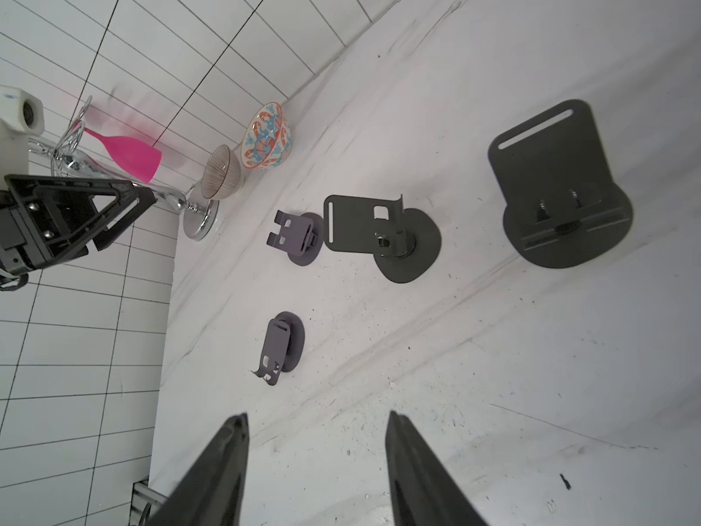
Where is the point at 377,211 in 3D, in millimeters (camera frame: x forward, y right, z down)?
(342, 28, -54)

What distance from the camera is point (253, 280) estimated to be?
53.2 centimetres

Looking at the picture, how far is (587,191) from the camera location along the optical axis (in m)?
0.222

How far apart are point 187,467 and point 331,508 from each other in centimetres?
36.0

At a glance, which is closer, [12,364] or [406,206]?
[406,206]

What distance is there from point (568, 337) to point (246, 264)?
48.4 centimetres

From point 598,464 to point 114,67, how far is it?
0.856 metres

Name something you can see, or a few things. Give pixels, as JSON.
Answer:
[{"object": "brown striped bowl", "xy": [221, 173]}]

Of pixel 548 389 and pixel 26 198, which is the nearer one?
pixel 26 198

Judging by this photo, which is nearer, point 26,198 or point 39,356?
point 26,198

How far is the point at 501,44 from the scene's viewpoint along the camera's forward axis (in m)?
0.350

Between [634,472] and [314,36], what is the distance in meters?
0.646

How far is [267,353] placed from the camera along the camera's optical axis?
0.439 m

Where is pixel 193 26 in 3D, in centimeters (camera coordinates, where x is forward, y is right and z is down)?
(48.2, -27.6, -38.4)

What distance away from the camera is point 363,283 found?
0.388m

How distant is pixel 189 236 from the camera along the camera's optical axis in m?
0.707

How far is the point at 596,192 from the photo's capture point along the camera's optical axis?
221 mm

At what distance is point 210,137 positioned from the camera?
69.6 cm
